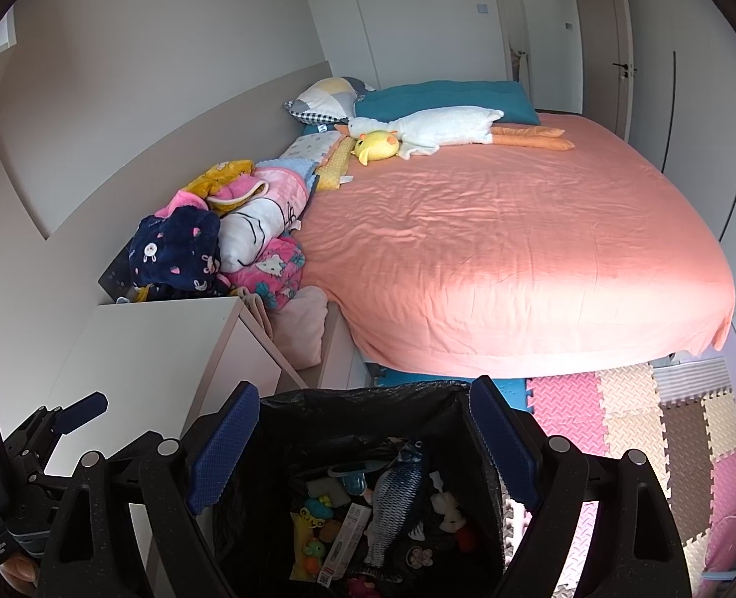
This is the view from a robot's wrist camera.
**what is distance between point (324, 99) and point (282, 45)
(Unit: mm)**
I'd say 523 millimeters.

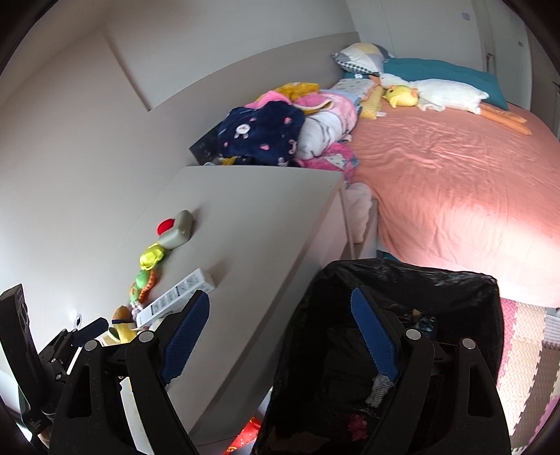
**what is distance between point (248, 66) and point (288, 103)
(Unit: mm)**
I'd say 384 millimeters.

